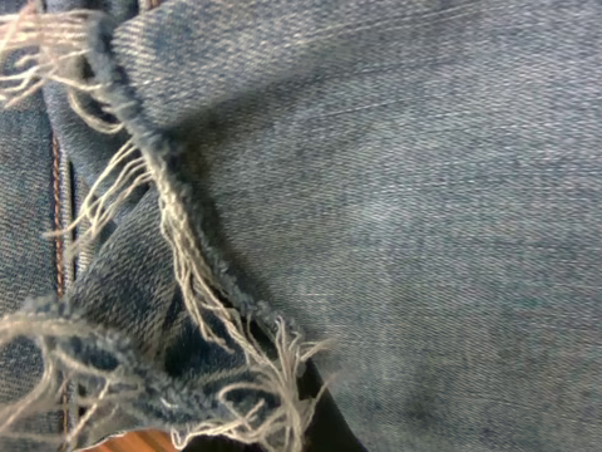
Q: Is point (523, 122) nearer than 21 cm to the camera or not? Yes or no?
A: yes
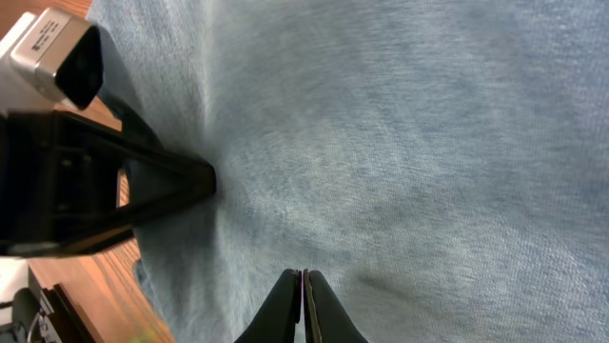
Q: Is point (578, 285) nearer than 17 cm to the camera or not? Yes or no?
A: yes
